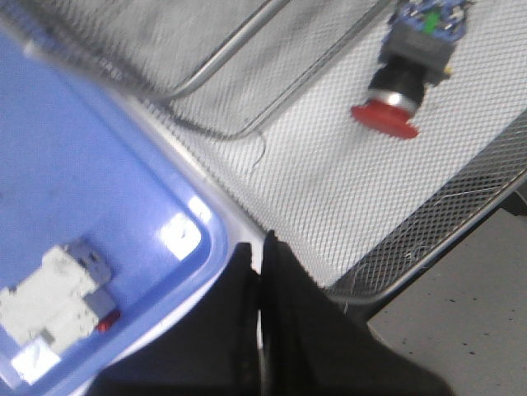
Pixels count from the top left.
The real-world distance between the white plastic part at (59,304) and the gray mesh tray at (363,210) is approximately 23.6 cm.
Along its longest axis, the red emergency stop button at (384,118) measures 3.4 cm.
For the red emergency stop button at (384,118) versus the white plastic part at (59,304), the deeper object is the white plastic part.
